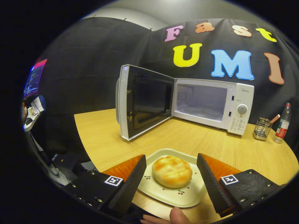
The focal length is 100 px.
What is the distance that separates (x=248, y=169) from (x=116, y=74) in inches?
46.50

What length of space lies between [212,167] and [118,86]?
0.279 meters

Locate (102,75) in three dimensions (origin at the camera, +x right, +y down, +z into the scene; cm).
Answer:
(-46.7, -39.4, 85.7)

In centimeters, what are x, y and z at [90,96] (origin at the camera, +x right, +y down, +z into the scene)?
(-56.1, -16.8, 83.1)

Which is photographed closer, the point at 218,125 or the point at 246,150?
the point at 246,150

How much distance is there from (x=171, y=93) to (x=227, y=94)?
269mm

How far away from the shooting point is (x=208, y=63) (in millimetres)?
618

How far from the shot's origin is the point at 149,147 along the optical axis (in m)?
0.284

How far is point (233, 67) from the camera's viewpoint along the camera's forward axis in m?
0.474

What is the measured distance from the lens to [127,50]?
36.25 inches

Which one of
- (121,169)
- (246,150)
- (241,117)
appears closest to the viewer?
(121,169)

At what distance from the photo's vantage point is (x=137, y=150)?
26.7cm

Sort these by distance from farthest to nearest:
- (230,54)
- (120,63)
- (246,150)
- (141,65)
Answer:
(141,65) → (120,63) → (230,54) → (246,150)

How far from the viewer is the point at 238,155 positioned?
0.184 meters

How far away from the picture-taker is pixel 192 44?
679mm

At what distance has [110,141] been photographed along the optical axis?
31.4 centimetres

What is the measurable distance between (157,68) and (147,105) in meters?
0.817

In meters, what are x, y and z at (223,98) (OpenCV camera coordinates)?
(0.362, -0.082, 0.408)

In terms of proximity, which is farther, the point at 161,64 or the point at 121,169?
the point at 161,64

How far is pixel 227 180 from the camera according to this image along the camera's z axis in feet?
0.150

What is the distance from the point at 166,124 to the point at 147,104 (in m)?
0.178

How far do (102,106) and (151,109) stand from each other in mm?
740

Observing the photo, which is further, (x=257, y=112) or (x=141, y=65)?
(x=141, y=65)
